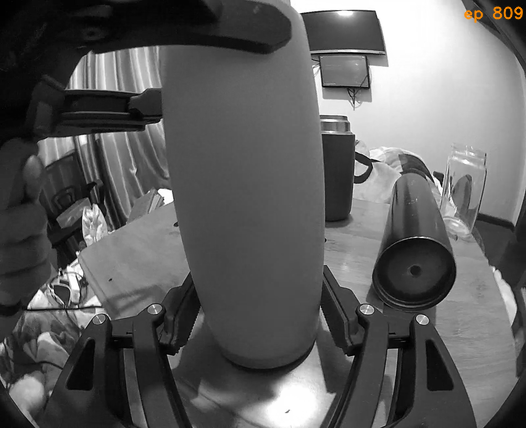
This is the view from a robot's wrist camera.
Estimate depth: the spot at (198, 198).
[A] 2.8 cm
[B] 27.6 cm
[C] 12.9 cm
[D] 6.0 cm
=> [D]
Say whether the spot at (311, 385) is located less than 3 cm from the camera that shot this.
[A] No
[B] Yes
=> [A]
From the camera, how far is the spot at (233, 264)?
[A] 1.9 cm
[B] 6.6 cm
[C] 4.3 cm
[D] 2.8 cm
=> [B]
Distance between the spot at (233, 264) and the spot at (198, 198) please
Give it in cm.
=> 2.4 cm
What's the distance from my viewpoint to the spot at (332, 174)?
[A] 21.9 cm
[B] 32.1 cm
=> [A]
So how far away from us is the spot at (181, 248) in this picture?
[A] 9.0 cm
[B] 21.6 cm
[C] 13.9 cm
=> [B]
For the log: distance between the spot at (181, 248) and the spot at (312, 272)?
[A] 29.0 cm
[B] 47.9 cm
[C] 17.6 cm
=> [C]
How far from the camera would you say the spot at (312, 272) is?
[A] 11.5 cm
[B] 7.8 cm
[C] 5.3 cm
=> [B]
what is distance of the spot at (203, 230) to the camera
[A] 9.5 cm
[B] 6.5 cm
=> [B]
